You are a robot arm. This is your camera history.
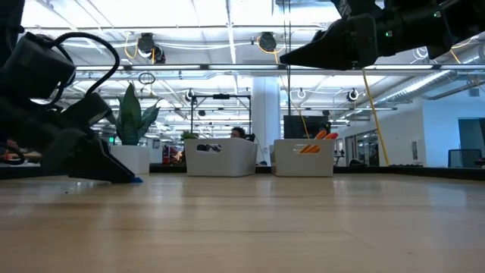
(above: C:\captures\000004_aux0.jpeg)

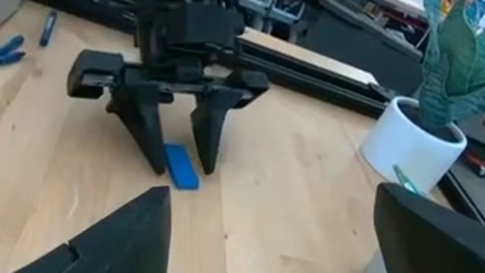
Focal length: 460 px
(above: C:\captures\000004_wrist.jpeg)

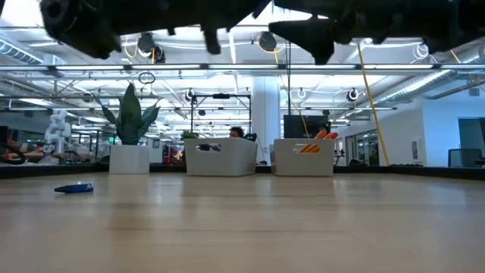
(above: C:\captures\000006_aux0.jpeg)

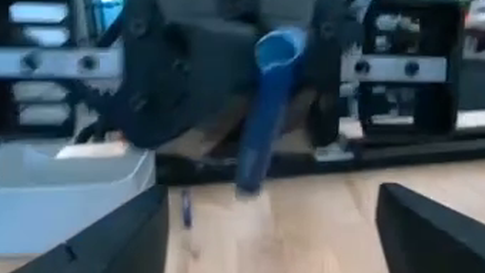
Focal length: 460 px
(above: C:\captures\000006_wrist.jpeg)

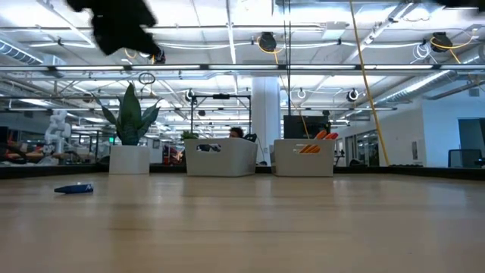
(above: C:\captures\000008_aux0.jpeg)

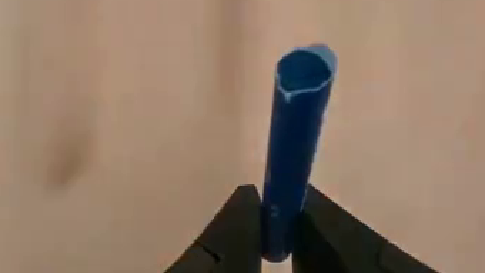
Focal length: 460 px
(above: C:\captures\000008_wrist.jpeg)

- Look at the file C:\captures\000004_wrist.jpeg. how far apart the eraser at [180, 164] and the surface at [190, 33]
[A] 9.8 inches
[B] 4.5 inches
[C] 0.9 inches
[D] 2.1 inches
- B
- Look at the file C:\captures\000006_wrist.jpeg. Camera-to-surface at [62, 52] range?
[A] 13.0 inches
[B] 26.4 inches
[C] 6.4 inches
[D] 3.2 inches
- C
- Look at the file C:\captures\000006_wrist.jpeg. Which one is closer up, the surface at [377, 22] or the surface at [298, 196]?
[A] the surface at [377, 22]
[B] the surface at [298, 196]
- A
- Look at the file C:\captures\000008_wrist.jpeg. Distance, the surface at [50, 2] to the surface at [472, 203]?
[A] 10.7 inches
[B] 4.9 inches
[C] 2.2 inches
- A
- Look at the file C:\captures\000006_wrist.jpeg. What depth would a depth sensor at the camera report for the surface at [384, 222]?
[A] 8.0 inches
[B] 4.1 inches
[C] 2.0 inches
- B
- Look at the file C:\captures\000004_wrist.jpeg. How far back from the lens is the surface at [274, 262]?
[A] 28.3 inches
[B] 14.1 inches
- B
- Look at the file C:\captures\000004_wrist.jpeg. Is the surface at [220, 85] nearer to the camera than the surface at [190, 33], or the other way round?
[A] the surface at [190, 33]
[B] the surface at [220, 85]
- A
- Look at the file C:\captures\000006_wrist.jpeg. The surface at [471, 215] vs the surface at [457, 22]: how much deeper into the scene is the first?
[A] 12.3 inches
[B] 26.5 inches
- A
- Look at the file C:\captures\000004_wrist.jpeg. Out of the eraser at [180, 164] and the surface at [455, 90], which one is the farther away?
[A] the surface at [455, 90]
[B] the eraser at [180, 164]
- A
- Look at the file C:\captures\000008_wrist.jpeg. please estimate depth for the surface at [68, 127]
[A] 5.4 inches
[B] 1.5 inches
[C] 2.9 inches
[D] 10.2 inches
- D
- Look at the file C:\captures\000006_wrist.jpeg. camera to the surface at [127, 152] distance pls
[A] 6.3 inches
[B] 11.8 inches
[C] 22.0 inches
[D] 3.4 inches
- C
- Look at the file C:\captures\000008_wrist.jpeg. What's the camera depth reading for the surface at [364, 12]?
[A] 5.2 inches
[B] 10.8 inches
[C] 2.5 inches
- B
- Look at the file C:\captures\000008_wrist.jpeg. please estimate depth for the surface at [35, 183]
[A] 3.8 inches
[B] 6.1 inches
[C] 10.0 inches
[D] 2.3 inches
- C
